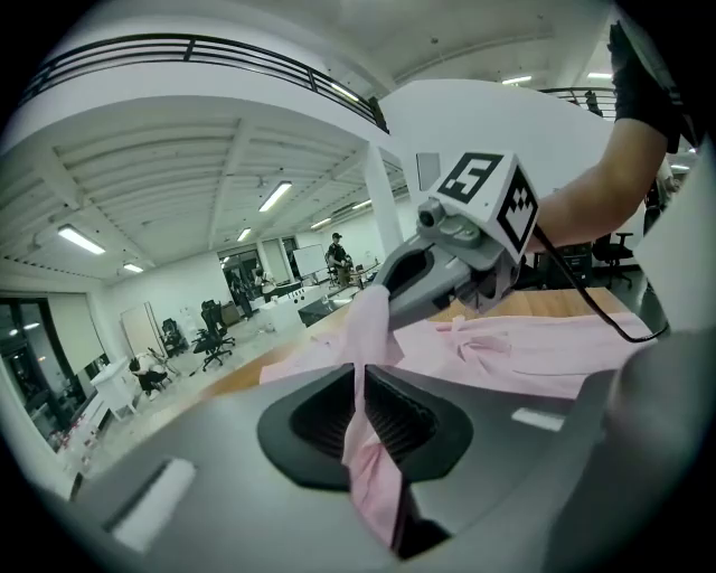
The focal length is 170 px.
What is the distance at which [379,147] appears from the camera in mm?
2107

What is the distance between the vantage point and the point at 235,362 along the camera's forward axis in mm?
2530

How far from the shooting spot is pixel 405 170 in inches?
101.96

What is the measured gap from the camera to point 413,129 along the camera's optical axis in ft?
7.262

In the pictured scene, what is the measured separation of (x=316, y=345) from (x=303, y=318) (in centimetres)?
122.1

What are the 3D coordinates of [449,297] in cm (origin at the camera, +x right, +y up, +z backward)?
(8.3, -1.3, -13.8)

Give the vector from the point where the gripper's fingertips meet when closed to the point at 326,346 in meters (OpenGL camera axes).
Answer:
(-0.094, -0.135, -0.367)

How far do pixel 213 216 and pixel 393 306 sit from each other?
4168 millimetres

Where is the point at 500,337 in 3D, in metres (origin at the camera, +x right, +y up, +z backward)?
(0.304, -0.115, -0.281)

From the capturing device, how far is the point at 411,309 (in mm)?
140

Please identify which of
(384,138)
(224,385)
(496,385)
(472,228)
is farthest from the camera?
(384,138)

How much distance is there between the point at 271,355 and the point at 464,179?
0.630 metres

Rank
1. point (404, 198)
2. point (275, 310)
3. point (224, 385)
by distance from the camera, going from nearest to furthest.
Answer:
point (224, 385), point (275, 310), point (404, 198)

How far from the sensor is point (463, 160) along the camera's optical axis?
0.422ft

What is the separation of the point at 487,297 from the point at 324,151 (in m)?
3.041

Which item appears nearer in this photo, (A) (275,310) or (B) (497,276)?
(B) (497,276)

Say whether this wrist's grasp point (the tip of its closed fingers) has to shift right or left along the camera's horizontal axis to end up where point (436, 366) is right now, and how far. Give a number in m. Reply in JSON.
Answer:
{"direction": "right", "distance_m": 0.144}

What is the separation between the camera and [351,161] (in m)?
2.635

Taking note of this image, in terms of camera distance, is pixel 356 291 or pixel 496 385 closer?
pixel 496 385

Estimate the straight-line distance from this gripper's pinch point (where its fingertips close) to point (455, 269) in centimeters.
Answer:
10.0

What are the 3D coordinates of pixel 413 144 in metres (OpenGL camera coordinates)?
(0.994, 2.369, -2.341)

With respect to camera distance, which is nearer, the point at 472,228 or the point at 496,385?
the point at 472,228

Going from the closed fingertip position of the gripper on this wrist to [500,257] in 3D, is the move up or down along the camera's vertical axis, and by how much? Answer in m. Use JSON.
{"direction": "up", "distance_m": 0.073}

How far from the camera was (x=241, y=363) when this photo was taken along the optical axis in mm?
2473

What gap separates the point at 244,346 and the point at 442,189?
4128mm

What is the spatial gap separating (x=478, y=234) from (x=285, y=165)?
3.091 m

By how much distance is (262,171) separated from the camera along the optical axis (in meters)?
2.204
